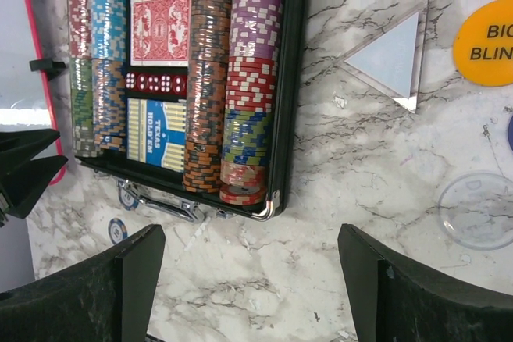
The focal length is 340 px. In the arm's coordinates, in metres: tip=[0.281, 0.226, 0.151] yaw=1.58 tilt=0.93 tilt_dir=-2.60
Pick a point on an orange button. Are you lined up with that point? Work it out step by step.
Orange button: pixel (504, 39)
Where the gripper would land if lowered vertically: (359, 196)
Error right in the image ≈ 0.088 m
Error up in the image ≈ 0.099 m
Image right, in the arm's axes = (cos(yaw), sin(yaw)) = (cos(1.58), sin(1.58)) = (-0.009, 1.000)
Image up, in the arm's axes = (-sin(yaw), cos(yaw)) = (-1.000, -0.009)
Move = error right * image right + error up * image up = 0.088 * (-0.009, 1.000) + 0.099 * (-1.000, -0.009) = (-0.100, 0.087) m
Target = tip + move = (0.281, 0.226) + (-0.100, 0.087) = (0.181, 0.313) m
Length of the move = sqrt((-0.100)^2 + 0.087^2) = 0.133 m
Lined up (within 0.02 m)? 0.133 >= 0.02, so no
